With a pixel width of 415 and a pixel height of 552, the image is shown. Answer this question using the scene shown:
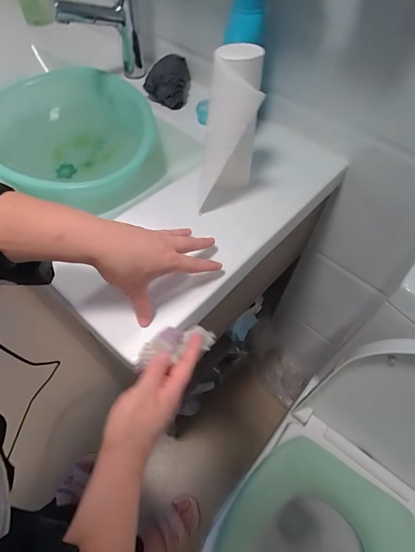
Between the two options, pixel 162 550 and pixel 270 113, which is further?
pixel 162 550

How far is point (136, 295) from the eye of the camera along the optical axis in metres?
0.348

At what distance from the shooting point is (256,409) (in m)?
1.156

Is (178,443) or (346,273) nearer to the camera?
(346,273)

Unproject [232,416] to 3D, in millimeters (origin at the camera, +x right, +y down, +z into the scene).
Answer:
(91, 504, 1161)

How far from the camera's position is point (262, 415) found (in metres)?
1.148

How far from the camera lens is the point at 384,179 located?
0.552 m

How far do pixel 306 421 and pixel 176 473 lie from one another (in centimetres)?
54.4

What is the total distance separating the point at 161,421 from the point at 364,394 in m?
0.713

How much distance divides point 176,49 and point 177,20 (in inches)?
1.97

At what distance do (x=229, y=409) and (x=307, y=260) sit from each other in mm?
644

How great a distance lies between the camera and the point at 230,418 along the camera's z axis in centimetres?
115.9

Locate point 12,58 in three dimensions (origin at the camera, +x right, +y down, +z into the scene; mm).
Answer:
(-503, -561, 836)

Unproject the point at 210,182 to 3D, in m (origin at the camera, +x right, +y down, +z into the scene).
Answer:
(0.005, -0.133, 0.459)

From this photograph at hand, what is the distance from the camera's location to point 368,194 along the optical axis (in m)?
0.589

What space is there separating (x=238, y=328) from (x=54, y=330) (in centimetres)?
78.7

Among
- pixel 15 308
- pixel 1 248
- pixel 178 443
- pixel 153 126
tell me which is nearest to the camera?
pixel 1 248

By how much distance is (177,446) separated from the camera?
1.095 metres

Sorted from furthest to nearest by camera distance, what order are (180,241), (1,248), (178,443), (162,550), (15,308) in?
(15,308)
(178,443)
(162,550)
(180,241)
(1,248)

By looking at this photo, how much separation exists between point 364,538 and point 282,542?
7.96 inches

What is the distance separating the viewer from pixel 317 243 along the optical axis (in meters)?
0.758

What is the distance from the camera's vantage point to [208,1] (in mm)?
624

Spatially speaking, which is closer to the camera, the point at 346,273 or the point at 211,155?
the point at 211,155
